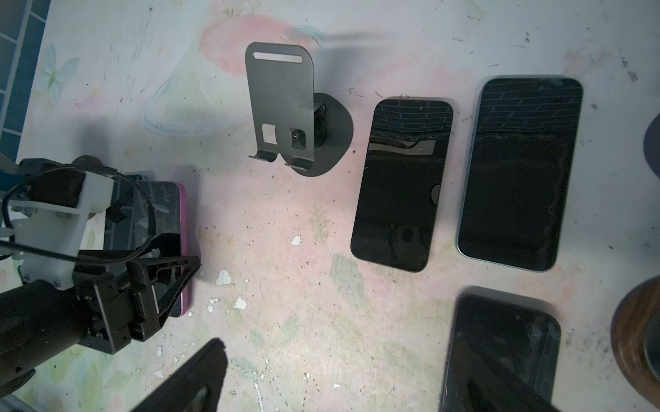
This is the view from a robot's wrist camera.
> I need to line up with the grey stand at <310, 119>. How far sideways (inches)?
0.7 left
> Along the gripper's pointing direction, how far is the fingertip plane from the dark phone at <526, 132> (inches)? Digits only.
5.4
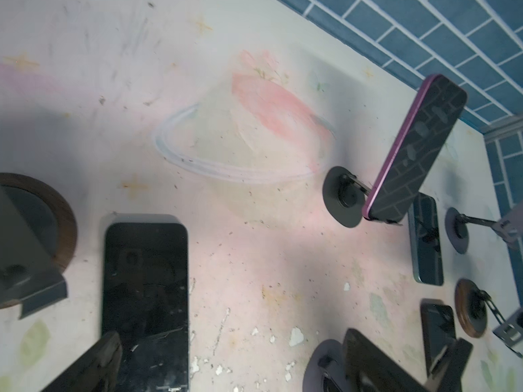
> I need to line up with the wide dark phone at <440, 99>. How far sideways (inches)?
8.5 right
> Along the gripper's pointing direction, how far is the fingertip plane from the wide dark phone at <440, 99> (inches)? Digits only.
7.4
